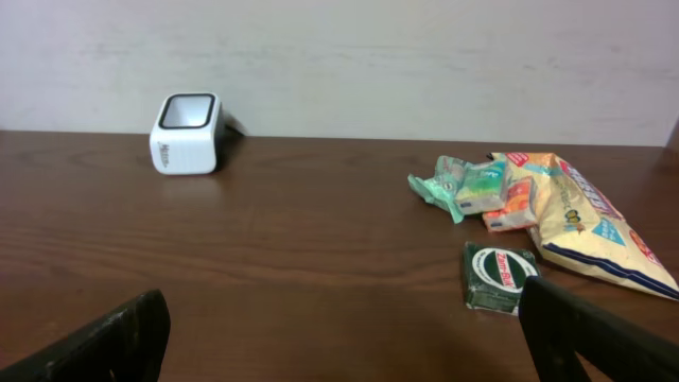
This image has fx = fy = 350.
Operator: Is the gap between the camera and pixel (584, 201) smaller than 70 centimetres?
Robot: yes
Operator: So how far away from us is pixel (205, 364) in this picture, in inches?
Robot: about 10.1 inches
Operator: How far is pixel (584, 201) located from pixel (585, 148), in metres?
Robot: about 0.328 metres
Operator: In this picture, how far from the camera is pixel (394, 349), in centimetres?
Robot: about 26.8 centimetres
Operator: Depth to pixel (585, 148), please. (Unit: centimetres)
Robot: about 59.9 centimetres
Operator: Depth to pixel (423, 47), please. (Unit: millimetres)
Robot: about 536 millimetres
